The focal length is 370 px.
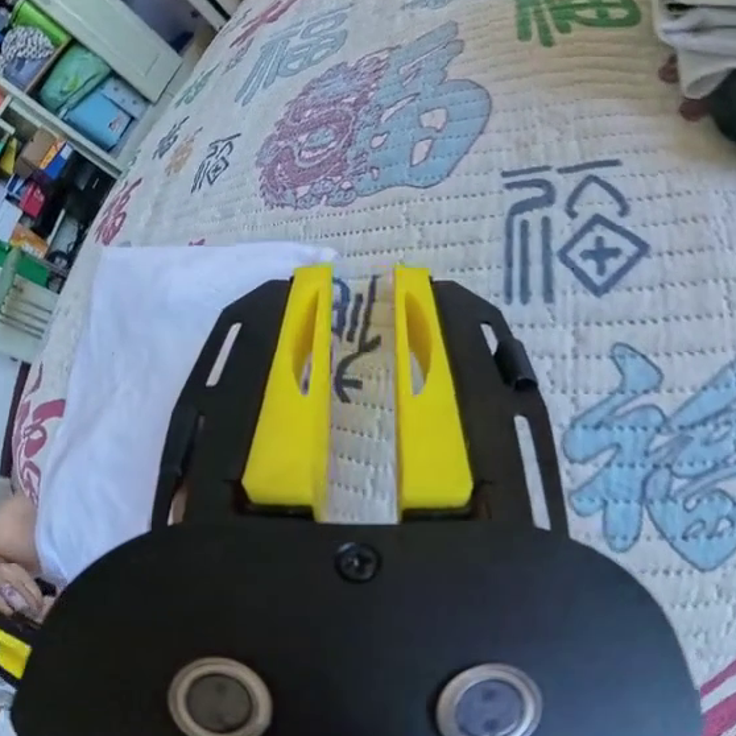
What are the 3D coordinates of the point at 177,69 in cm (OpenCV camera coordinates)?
(-120.3, -175.0, 158.7)

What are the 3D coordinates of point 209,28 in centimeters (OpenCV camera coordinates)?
(-108.3, -215.3, 160.8)

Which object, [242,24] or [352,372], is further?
[242,24]

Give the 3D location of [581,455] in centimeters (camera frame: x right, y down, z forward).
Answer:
(7.7, 3.5, 12.5)

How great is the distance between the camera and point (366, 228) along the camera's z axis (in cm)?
19.2

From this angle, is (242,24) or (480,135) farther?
(242,24)

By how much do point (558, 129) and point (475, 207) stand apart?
0.201 feet

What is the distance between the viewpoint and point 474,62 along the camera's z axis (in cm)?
17.6

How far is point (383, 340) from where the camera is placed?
176 mm

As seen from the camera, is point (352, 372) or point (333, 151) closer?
point (352, 372)

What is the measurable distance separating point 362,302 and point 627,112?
170 mm

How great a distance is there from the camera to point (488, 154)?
162 millimetres

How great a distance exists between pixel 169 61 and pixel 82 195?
1.009 m

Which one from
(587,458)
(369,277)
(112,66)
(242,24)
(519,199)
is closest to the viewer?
(587,458)

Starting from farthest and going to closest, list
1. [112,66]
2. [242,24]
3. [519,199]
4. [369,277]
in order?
[112,66] → [242,24] → [369,277] → [519,199]

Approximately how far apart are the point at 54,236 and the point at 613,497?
2626 mm

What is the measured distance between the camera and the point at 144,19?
53.75 inches

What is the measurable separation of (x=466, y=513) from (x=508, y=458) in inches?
0.52

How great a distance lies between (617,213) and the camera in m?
0.126

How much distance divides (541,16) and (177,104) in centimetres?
58.4

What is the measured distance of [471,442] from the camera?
72 mm

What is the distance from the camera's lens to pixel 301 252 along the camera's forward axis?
20.6cm

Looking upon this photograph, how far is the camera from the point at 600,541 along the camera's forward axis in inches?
4.53
